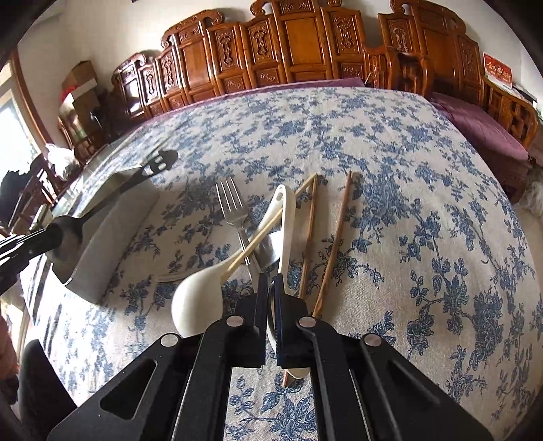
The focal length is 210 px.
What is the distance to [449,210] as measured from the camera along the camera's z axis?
0.166m

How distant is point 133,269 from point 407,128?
470 mm

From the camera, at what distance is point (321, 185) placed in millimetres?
227

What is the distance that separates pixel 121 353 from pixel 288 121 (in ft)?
1.418

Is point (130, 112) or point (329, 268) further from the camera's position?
point (130, 112)

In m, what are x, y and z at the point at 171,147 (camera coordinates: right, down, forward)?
(-0.225, -0.185, 0.413)

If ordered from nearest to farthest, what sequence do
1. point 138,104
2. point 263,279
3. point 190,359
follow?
point 190,359
point 263,279
point 138,104

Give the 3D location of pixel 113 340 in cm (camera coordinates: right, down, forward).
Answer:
(-17.0, 12.0, 15.5)

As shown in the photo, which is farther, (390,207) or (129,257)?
(129,257)

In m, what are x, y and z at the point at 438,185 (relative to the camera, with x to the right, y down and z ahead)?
(0.205, -0.053, 0.190)

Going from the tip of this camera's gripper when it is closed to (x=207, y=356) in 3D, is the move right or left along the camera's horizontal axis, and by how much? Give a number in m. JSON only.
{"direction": "left", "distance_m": 0.022}

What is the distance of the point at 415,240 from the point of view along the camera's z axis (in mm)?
160

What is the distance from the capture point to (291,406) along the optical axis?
10.4 centimetres

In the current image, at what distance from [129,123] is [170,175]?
1754mm

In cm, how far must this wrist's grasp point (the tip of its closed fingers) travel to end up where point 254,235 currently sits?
8.0

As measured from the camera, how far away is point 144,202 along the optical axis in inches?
10.23

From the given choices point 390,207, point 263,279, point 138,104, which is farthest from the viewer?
point 138,104

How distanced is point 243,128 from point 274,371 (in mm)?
394

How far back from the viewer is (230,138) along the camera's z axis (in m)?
0.357

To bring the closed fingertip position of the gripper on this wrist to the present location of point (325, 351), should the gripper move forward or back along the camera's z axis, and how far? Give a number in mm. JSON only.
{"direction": "back", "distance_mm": 68}

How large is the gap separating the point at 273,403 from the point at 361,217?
17.8cm

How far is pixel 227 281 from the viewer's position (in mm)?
178

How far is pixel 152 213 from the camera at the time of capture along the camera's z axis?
10.57 inches

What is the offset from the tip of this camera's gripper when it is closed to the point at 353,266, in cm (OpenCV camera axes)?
(6.7, -0.6, 3.1)

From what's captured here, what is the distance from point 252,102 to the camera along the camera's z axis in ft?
1.596

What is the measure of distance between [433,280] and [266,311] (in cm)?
14.6

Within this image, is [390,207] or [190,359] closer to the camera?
[190,359]
